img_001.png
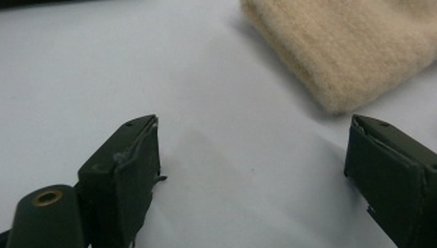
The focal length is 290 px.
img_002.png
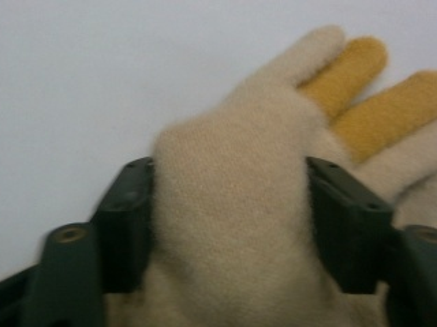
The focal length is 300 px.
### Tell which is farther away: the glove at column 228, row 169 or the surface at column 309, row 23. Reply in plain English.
Of the glove at column 228, row 169 and the surface at column 309, row 23, the one farther from the camera is the surface at column 309, row 23.

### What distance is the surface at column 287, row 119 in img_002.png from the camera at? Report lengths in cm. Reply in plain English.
Measured from the camera, the surface at column 287, row 119 in img_002.png is 9.8 centimeters away.

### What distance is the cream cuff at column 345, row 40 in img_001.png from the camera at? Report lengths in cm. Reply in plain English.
Measured from the camera, the cream cuff at column 345, row 40 in img_001.png is 11.8 centimeters away.

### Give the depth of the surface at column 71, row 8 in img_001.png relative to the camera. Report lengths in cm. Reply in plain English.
The surface at column 71, row 8 in img_001.png is at a depth of 16.1 centimeters.

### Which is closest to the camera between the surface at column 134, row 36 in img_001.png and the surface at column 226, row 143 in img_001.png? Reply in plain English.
The nearer to the camera, of the surface at column 134, row 36 in img_001.png and the surface at column 226, row 143 in img_001.png, is the surface at column 226, row 143 in img_001.png.

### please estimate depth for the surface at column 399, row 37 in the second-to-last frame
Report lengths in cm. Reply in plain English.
The surface at column 399, row 37 in the second-to-last frame lies at roughly 11.6 centimeters from the camera.

